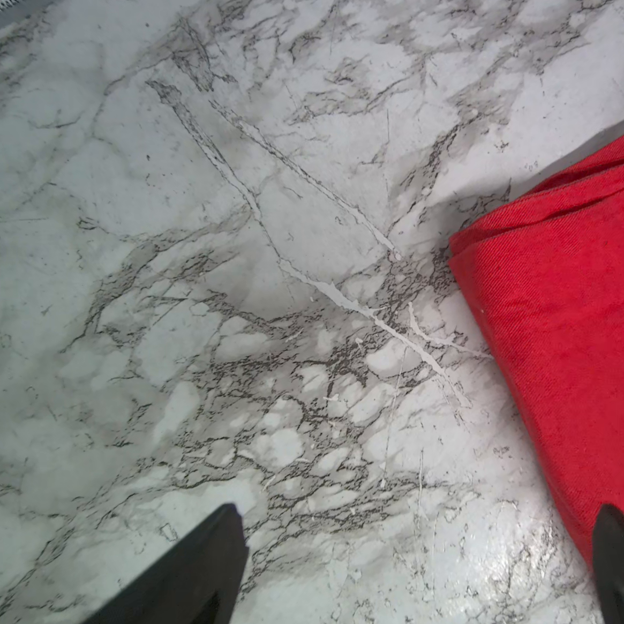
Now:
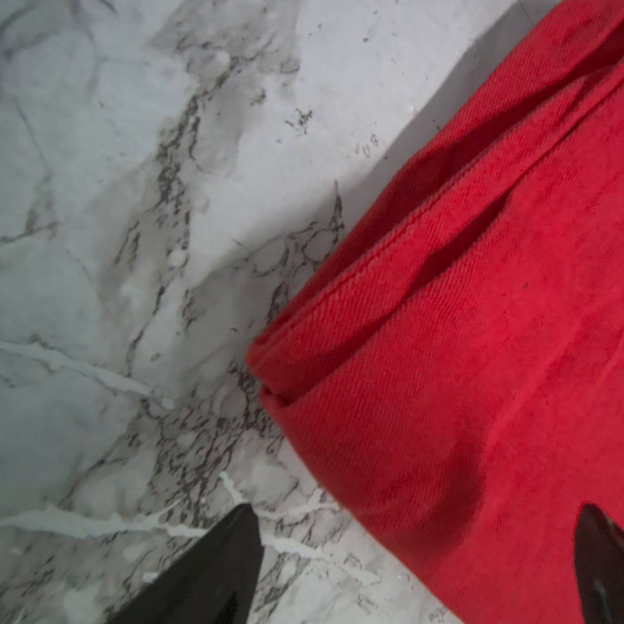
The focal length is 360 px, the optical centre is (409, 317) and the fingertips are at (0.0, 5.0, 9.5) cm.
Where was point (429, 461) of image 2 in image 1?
[533, 301]
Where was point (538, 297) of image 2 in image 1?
[612, 254]
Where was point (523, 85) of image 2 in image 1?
out of view
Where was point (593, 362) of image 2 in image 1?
out of view
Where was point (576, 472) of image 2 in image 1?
[616, 379]
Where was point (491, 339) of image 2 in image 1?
[580, 264]
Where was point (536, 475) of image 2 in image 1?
[589, 355]
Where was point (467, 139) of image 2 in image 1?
[588, 170]
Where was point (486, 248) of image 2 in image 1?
[588, 213]
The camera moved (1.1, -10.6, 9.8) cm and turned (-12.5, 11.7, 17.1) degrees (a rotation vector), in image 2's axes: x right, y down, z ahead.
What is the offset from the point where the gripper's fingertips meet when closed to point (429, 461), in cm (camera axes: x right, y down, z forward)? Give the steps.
Match in image 1: (533, 301)
Lens distortion: small
Without the rotation = (533, 301) rotated by (12.5, -11.7, -17.1) degrees = (438, 198)
Disparity in y = 198 − 461 = -263 px
Pixels from centre = 198 − 317 = -119 px
Depth = (focal length × move down − pixels from centre × move ahead) ÷ disparity = (360 × (-10.6) − (-119) × 9.8) ÷ (-263) = (-3816 − (-1166.2)) ÷ (-263) = -2649.8 ÷ (-263) = 10.1 cm
Right of the camera ≈ 0.5 cm
Down from the camera ≈ 3.8 cm
From the fingertips = (right, down, depth) − fingertips = (0.5, 3.8, 10.1) − (0.0, 5.0, 9.5) = (0.5, -1.2, 0.6) cm
Between the fingers? maybe
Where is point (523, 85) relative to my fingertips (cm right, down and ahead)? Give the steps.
Match in image 1: out of view, so can't triangulate
Estimated depth ≈ 13.2 cm
Right of the camera ≈ 4.2 cm
Down from the camera ≈ -8.0 cm
From the fingertips = (right, down, depth) − fingertips = (4.2, -8.0, 13.2) − (0.0, 5.0, 9.5) = (4.2, -13.0, 3.7) cm
Between the fingers? no
